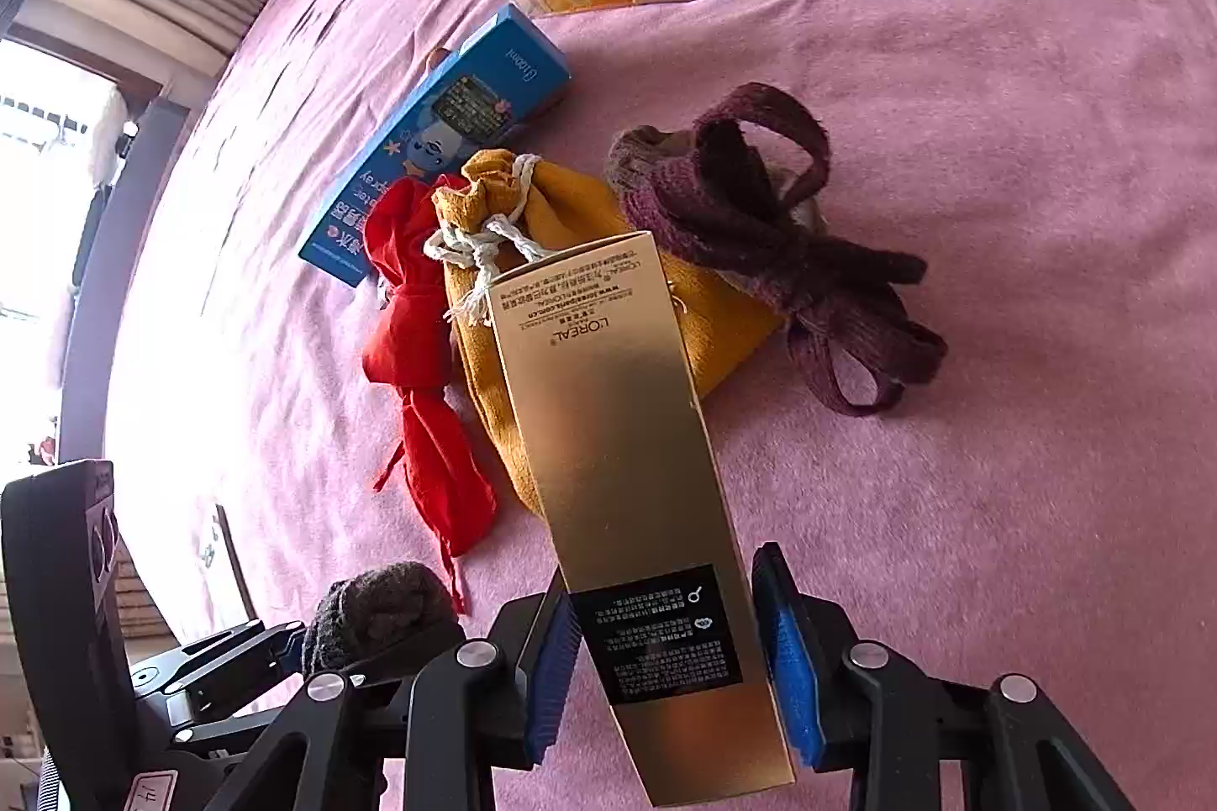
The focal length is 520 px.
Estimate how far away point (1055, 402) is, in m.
0.14
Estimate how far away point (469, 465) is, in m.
0.20
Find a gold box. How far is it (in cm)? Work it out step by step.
Pixel: (586, 320)
Opposite edges: (555, 549), (724, 504)
Apparent size = √((724 - 555)² + (549 - 504)²) = 175 px
Real size ≈ 3.4 cm
Distance from the camera = focal length × real size / apparent size = 520 × 3.4 / 175 = 10.1 cm
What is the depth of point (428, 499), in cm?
20.2
